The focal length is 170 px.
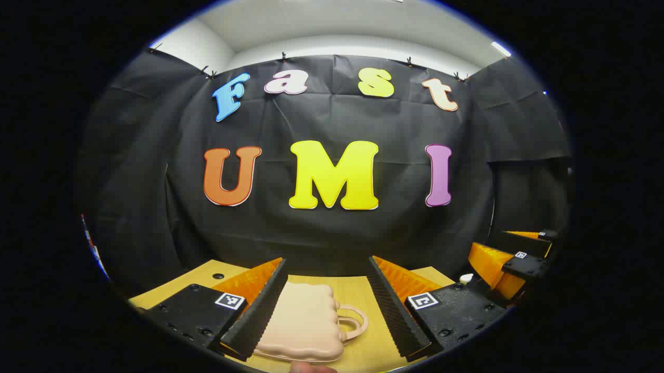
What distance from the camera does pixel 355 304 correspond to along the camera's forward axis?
396 mm

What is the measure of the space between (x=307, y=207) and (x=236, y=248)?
14.80 inches

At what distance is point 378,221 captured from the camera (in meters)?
0.58

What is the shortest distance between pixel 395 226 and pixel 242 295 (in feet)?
1.97

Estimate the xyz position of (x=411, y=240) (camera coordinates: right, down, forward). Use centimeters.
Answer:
(32.1, 24.8, 58.7)

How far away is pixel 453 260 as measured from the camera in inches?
22.07

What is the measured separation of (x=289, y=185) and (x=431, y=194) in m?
0.56

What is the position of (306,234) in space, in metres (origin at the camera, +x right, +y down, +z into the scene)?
(-0.092, 0.200, 0.575)

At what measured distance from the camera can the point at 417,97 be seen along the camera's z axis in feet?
2.02

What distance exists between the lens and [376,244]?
0.58 meters

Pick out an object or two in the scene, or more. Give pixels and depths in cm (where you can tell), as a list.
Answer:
- suitcase (300, 325)
- desk (358, 291): 47.0 cm

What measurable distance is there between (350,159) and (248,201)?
42.9 centimetres

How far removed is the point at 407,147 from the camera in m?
0.60

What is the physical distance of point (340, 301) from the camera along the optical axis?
41.6 centimetres

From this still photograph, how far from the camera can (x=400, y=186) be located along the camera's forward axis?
1.933 feet
